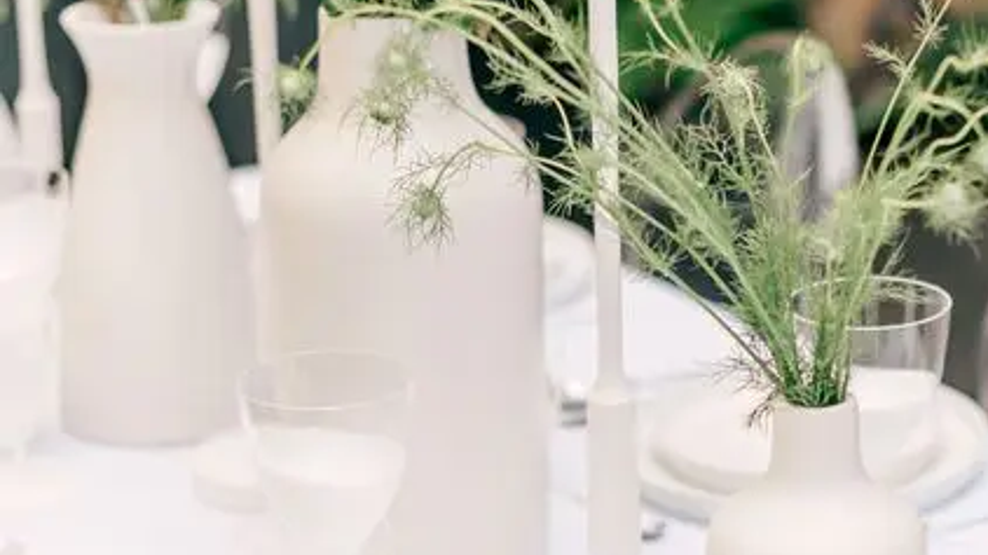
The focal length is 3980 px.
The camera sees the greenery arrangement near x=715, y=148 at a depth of 1.9 m.
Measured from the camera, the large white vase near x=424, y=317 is 2.1 m away.
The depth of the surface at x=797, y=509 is 1.9 m.
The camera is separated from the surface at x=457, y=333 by 2.1 m.
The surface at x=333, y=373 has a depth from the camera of 2.1 m.
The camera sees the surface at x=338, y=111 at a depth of 2.1 m.
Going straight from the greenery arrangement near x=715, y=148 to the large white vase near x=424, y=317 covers 0.3 m.
